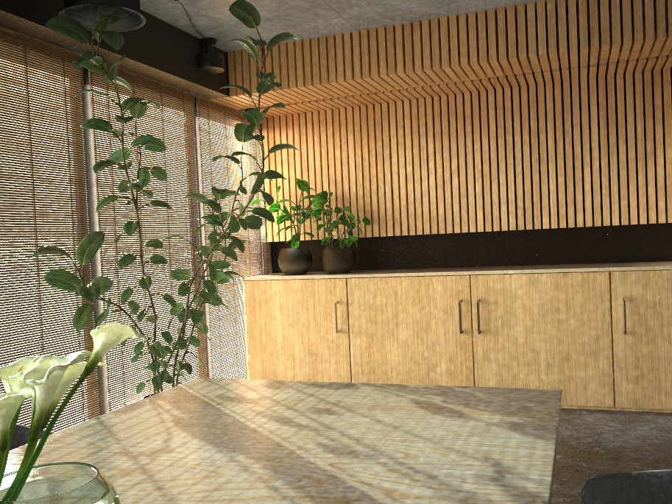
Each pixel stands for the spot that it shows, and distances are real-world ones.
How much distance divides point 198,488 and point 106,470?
0.38 meters

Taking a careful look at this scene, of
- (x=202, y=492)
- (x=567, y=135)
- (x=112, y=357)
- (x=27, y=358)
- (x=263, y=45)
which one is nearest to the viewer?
(x=27, y=358)

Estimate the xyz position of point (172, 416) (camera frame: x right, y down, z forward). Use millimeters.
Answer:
(-665, 671, 2657)

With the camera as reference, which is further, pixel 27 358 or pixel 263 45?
pixel 263 45

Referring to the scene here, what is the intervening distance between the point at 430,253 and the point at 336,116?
5.97 feet

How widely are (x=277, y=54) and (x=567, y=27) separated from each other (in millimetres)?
2637

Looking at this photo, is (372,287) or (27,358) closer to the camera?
(27,358)

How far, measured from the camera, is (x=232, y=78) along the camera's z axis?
6.35 m

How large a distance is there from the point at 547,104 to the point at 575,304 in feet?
6.61

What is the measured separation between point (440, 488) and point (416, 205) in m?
5.29

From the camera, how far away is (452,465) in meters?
1.93

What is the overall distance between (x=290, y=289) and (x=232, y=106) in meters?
2.00

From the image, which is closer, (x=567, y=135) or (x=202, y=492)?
(x=202, y=492)

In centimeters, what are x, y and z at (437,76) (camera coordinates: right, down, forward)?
(92, -159, 594)

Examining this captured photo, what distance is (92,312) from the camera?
4.93 meters

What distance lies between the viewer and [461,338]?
6176 millimetres

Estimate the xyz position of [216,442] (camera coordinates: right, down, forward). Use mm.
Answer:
(-419, 666, 2278)

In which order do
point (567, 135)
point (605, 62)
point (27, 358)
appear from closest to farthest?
point (27, 358)
point (605, 62)
point (567, 135)

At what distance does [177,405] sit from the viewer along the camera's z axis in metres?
2.84

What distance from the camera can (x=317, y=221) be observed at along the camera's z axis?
7344mm

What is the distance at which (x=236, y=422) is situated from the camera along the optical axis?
252 centimetres

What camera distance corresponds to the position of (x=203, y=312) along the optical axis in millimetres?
5605

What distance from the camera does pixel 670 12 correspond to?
500 centimetres
